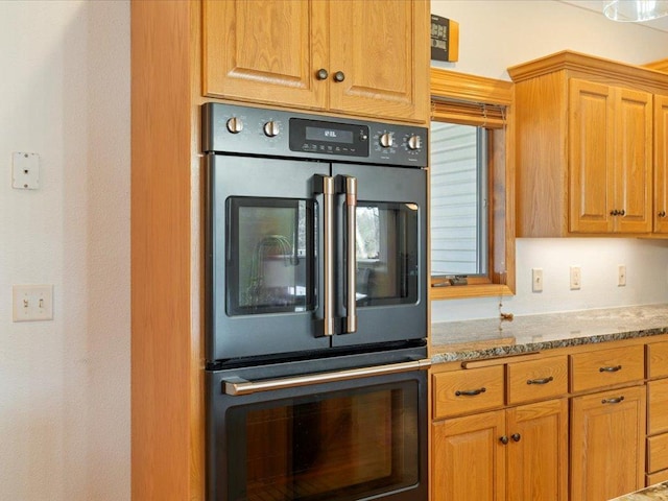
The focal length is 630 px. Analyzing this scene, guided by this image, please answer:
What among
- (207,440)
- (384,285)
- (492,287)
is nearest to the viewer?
(207,440)

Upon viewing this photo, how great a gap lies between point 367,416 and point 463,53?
73.5 inches

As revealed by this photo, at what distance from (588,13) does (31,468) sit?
11.2 feet

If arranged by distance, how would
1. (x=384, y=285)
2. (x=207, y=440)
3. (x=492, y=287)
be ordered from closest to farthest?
(x=207, y=440) → (x=384, y=285) → (x=492, y=287)

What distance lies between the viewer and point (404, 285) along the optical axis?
1.92 m

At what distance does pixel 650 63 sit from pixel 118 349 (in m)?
3.29

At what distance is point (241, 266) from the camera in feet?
5.32

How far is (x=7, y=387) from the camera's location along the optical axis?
1.90 meters

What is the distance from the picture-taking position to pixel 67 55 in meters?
2.00

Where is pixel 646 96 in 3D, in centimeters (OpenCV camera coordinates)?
(159, -78, 319)

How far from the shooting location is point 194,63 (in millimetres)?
1582

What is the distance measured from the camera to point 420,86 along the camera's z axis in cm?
198

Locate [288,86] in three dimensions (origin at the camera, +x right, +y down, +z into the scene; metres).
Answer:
(-0.13, -0.45, 1.73)

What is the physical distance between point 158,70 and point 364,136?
627 millimetres

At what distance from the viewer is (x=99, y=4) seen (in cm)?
204

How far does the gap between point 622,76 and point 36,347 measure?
289 cm

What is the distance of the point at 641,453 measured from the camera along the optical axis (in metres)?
2.74

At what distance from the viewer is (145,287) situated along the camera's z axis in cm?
192

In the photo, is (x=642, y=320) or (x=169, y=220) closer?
(x=169, y=220)

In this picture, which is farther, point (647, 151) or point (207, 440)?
point (647, 151)

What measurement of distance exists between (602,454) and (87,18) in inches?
101

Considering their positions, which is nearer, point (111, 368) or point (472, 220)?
point (111, 368)

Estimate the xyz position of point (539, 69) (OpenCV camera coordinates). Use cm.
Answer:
(97, -85, 295)
